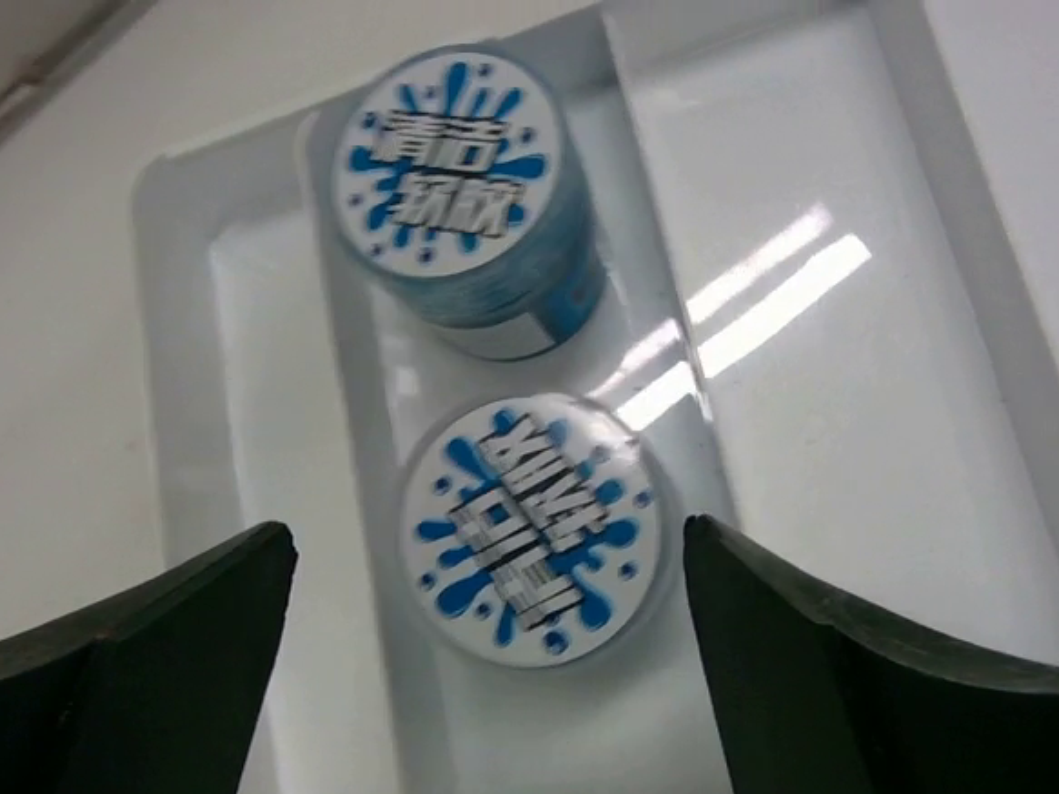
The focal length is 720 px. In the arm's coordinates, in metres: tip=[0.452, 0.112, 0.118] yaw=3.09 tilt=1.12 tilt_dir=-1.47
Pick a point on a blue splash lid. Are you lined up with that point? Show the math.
Blue splash lid: at (527, 527)
Going straight down, the gripper lands at: (549, 549)
Offset right in the picture ≈ -0.006 m
Offset up in the picture ≈ 0.006 m
Picture right, in the arm's axes = (cos(yaw), sin(yaw)) = (cos(3.09), sin(3.09)) = (-0.999, 0.052)
Picture up, in the arm's axes = (-sin(yaw), cos(yaw)) = (-0.052, -0.999)
Move = offset right × picture right + offset up × picture up = -0.006 × (-0.999, 0.052) + 0.006 × (-0.052, -0.999) = (0.006, -0.006) m
New position = tip + move = (0.452, 0.112) + (0.006, -0.006) = (0.458, 0.106) m
Distance to move = √(0.006² + (-0.006)²) = 0.008 m
Lined up (within 0.02 m)? 0.008 < 0.02, so yes
